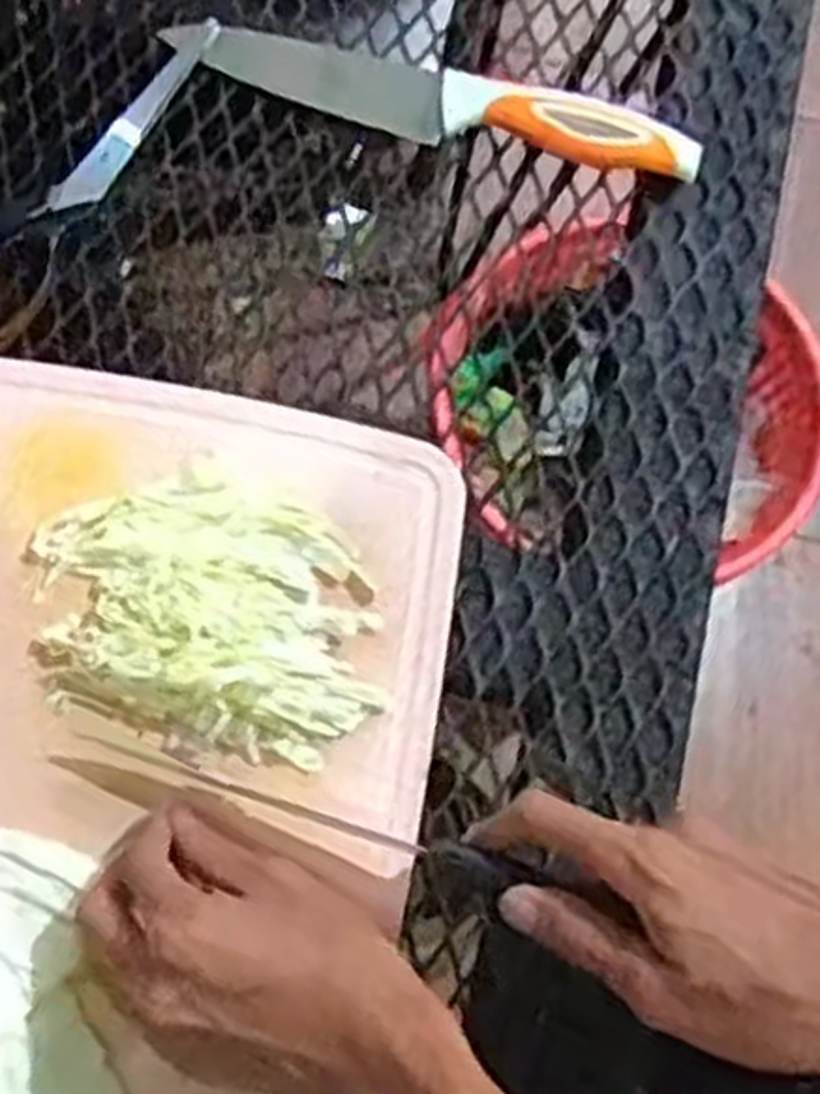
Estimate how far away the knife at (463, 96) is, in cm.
59.0
